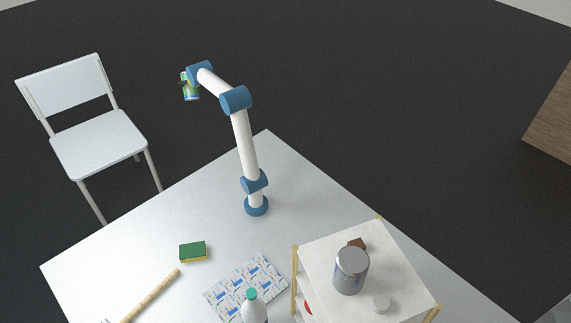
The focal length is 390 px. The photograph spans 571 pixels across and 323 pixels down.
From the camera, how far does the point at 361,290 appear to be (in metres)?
0.912

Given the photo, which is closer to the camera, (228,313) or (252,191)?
(228,313)

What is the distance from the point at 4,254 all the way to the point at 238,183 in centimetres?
157.9

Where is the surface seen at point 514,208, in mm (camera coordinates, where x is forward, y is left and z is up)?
(2456, -1451, -300)

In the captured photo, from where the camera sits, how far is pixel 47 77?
2.026 metres

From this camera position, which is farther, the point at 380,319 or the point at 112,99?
the point at 112,99

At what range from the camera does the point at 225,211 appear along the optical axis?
1.585 metres

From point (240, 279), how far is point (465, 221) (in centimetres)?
162.9

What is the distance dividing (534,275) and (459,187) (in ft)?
2.179

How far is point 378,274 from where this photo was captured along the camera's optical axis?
0.939 metres

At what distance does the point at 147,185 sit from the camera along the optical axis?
2.583m

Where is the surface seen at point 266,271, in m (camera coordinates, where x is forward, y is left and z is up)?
(1.392, 0.069, -0.395)

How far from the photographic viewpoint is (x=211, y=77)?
1.360 m

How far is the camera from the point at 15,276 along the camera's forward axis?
2143mm

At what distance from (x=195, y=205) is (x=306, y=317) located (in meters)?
0.689

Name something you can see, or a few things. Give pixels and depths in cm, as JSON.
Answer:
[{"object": "bottle", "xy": [254, 308], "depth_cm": 107.9}, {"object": "cylinder", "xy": [380, 304], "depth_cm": 86.3}, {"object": "sponge", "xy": [192, 252], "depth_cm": 142.5}, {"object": "book", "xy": [237, 284], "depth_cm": 135.9}]

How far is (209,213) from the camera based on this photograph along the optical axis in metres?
1.578

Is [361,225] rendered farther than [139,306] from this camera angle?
No
